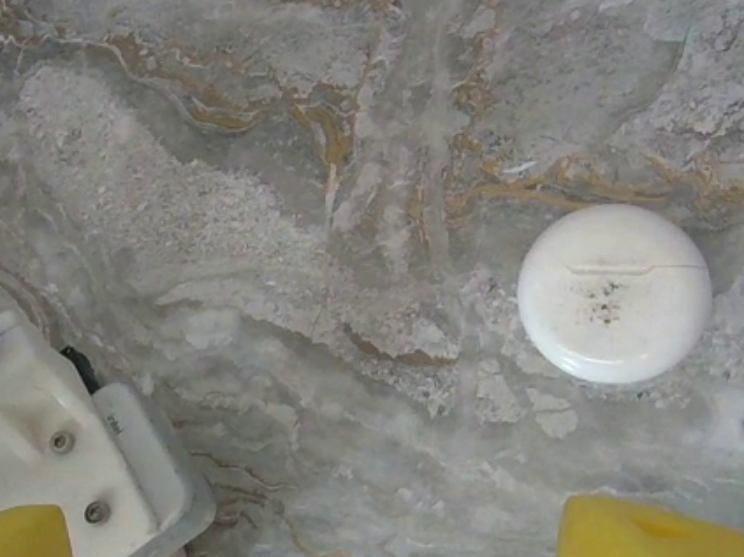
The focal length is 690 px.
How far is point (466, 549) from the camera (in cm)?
21.5
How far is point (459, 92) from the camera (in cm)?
22.4
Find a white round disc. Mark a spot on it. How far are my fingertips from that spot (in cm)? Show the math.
Where the fingertips would meet: at (314, 534), depth ~ 9.3 cm
White round disc: at (614, 282), depth ~ 18.1 cm
Forward = object depth - fingertip depth = 18.1 - 9.3 = 8.8 cm
Right of the fingertips ~ 8.1 cm
Down from the fingertips ~ -3.4 cm
Total distance = sqrt(forward**2 + right**2 + down**2) = sqrt(8.8**2 + 8.1**2 + (-3.4)**2) = 12.4 cm
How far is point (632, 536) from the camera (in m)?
0.076
